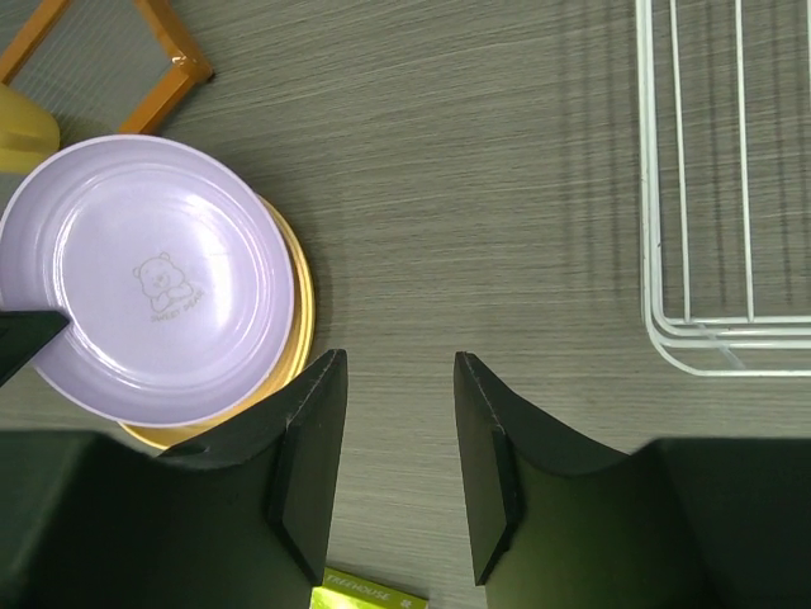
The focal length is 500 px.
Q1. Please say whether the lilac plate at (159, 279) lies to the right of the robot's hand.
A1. No.

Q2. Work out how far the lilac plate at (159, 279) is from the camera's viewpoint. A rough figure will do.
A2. 36 centimetres.

